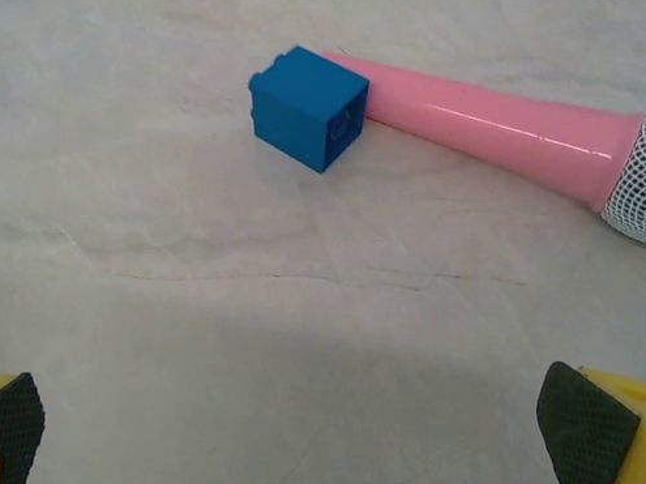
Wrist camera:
**narrower than 8 centimeters, the blue block?**
yes

**How far does the blue block lie from the point of view of this shot? A rough figure will do. Answer in a sentence.**
That's 20 centimeters.

